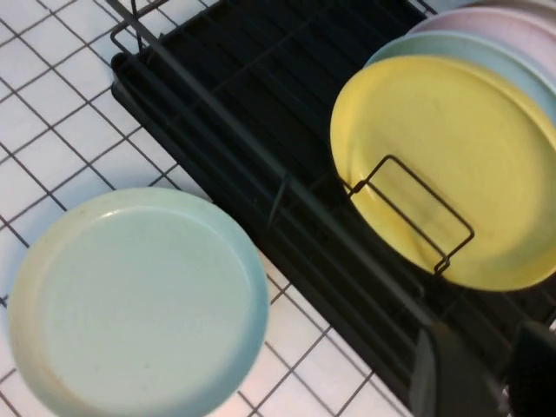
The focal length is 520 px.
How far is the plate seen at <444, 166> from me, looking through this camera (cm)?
41.7 cm
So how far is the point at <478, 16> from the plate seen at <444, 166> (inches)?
4.5 in
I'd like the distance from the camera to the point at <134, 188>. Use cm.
45.0 cm
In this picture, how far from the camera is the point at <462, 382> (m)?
0.088 m
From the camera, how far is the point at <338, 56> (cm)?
55.6 cm
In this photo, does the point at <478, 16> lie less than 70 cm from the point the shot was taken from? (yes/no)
yes
